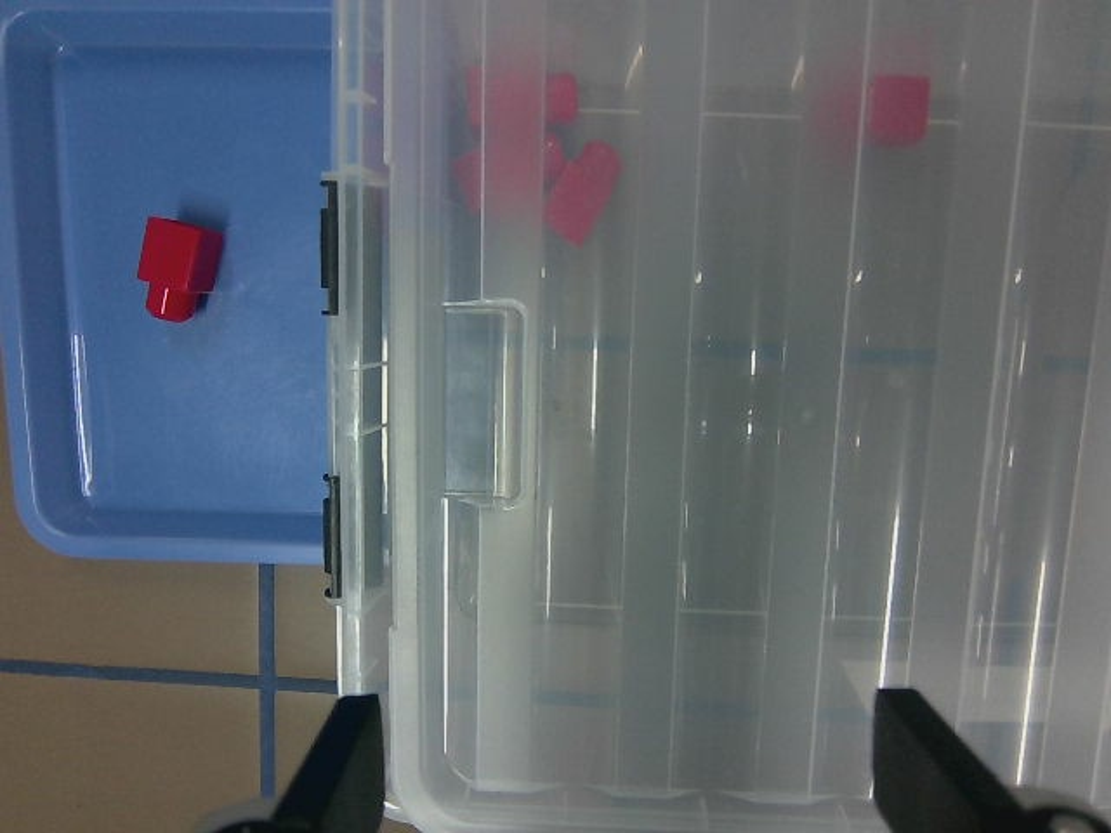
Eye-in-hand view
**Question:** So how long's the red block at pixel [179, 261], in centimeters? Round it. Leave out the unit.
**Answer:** 6

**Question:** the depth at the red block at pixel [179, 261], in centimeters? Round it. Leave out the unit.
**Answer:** 46

